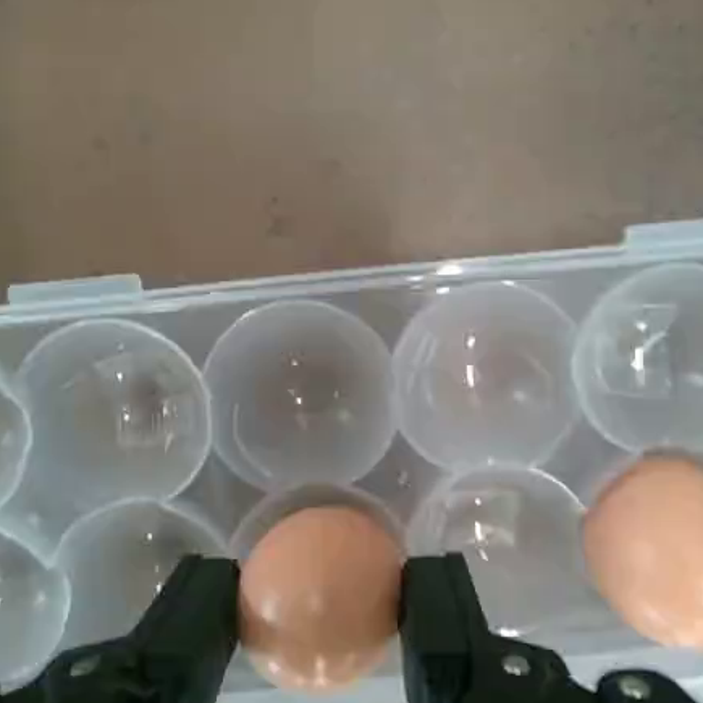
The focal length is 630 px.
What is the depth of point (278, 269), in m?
0.177
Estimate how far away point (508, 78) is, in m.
0.169
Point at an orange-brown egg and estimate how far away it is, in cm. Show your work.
Position in the image: (320, 592)
Opposite edges: (311, 686), (327, 506)
Size in pixels = sqrt((327 - 311)**2 + (686 - 506)**2) = 181 px
Real size ~ 3.7 cm
Distance from the camera = focal length * real size / size in pixels = 630 * 3.7 / 181 = 12.9 cm
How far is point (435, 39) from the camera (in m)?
0.167
